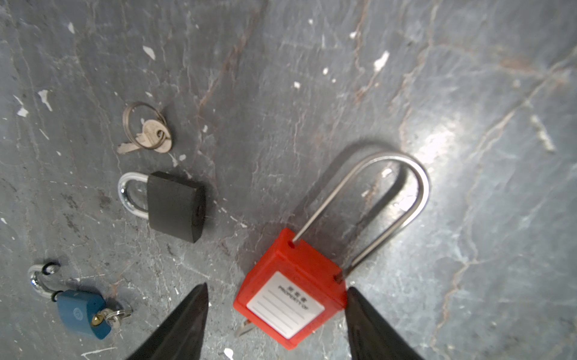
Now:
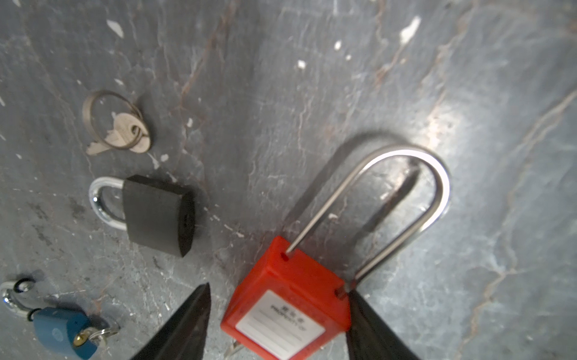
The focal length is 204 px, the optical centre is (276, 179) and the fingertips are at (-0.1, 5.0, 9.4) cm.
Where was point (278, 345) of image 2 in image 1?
[284, 323]
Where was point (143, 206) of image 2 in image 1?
[163, 197]
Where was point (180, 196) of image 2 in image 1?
[195, 190]
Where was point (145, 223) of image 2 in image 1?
[164, 212]
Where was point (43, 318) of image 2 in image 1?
[66, 299]
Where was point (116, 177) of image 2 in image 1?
[141, 173]
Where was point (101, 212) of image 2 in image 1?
[126, 202]
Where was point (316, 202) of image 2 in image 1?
[309, 198]
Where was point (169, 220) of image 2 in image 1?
[184, 210]
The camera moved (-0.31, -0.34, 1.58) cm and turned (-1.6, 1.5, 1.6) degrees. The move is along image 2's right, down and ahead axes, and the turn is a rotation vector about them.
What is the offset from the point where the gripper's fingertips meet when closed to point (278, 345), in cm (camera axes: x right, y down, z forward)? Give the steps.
Match in image 1: (284, 323)
Lens distortion: small
Without the rotation = (284, 323) rotated by (1.6, -1.5, -1.6) degrees = (282, 314)
Shift in y = 314 - 345 = -31 px
Pixels from centre = 314 - 179 = 135 px
Depth = (focal length * move down - pixels from centre * move ahead) / shift = (204 * (-0.34) - 135 * 1.58) / (-31) = (-69.36 - 213.3) / (-31) = -282.66 / (-31) = 9.1 cm
Right of the camera ≈ 0.1 cm
Down from the camera ≈ 7.0 cm
Offset = (right, down, depth) - fingertips = (0.1, 7.0, 9.1) - (-0.1, 5.0, 9.4) = (0.2, 2.0, -0.3) cm
Between the fingers? maybe
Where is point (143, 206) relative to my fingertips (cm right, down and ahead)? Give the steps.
Match in image 1: (163, 197)
Lens distortion: small
Without the rotation = (163, 197) rotated by (1.6, -1.5, -1.6) degrees = (157, 195)
Shift in x = 157 - 143 = 14 px
Pixels from centre = 157 - 276 = -119 px
Depth = (focal length * move right - pixels from centre * move ahead) / shift = (204 * (-0.31) - (-119) * 1.58) / 14 = (-63.24 - (-188.02)) / 14 = 124.78 / 14 = 8.9 cm
Right of the camera = (x - centre x) * depth / focal length = (143 - 276) * 8.9 / 204 = -5.8 cm
Down from the camera = (y - centre y) * depth / focal length = (206 - 179) * 8.9 / 204 = 1.2 cm
Offset = (right, down, depth) - fingertips = (-5.8, 1.2, 8.9) - (-0.1, 5.0, 9.4) = (-5.7, -3.8, -0.5) cm
Between the fingers? no
